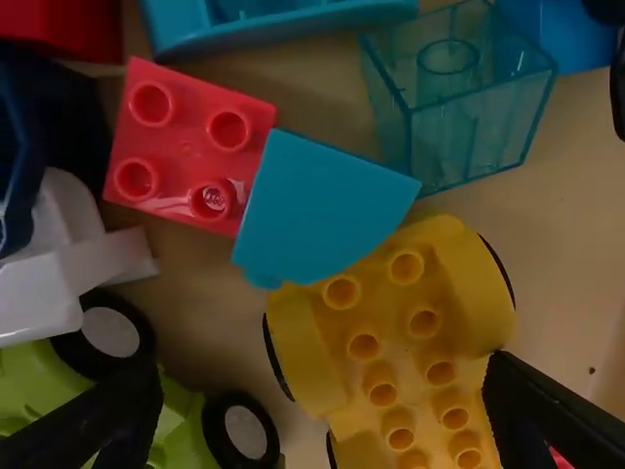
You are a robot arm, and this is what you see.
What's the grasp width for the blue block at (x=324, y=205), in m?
Just about 0.030 m.
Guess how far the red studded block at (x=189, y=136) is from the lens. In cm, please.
About 8.7 cm from the camera.
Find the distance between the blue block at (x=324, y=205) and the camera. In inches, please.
The depth is 3.3 in.
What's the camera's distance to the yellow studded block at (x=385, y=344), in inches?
The depth is 4.0 in.
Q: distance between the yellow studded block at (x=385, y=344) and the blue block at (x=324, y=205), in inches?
Roughly 1.7 in.
